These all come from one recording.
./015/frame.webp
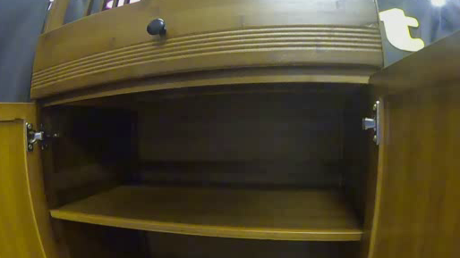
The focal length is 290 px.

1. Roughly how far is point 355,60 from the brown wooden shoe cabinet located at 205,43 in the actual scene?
7.5 inches.
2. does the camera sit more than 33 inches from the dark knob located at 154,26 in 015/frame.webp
No.
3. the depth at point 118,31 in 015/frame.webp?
15.8 inches.
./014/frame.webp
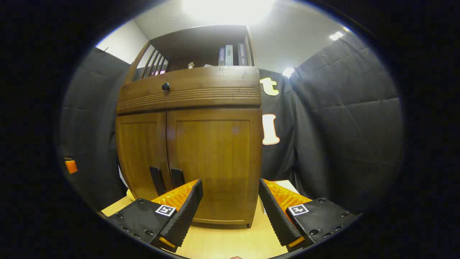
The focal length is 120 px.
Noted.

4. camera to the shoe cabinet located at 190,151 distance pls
12.0 inches.
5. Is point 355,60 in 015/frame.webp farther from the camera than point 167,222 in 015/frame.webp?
No.
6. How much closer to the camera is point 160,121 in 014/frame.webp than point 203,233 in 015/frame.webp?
3.4 inches.
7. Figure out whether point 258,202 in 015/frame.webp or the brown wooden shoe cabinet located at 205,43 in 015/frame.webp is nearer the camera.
The brown wooden shoe cabinet located at 205,43 in 015/frame.webp.
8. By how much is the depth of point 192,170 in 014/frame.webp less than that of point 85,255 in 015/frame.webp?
8.8 inches.
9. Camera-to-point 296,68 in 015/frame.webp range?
13.5 inches.
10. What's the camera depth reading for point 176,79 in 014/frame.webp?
11.2 inches.
